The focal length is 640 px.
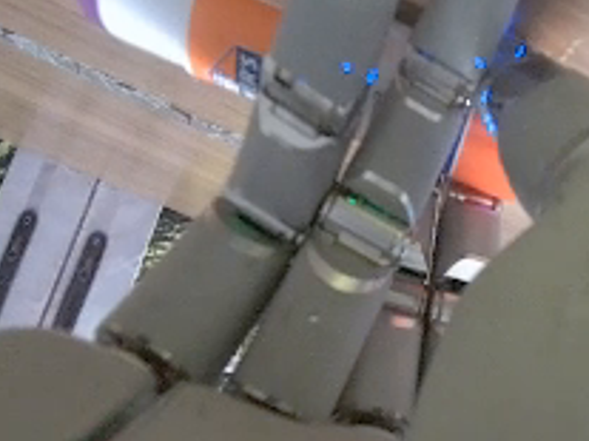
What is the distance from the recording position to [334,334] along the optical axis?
0.323ft

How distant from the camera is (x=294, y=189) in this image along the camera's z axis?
10.4 cm

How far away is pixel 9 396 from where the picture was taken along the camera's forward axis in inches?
2.95

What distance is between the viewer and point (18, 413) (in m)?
0.073

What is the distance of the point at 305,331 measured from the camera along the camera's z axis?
0.322 feet

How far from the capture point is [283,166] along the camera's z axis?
103 mm

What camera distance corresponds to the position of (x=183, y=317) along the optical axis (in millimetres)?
96
